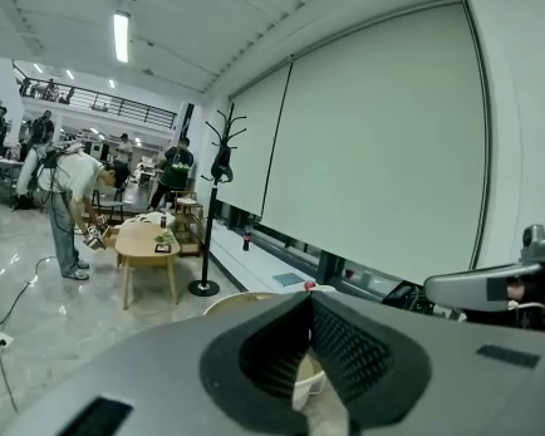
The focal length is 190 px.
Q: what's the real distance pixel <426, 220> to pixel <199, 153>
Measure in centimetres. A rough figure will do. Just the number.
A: 376
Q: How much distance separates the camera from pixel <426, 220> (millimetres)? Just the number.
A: 781
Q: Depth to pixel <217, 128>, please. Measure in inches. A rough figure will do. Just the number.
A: 122
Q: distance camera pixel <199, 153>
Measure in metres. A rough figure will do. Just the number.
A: 3.54
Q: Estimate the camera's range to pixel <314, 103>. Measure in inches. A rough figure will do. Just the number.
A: 57
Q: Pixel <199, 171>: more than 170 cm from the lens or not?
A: Yes.
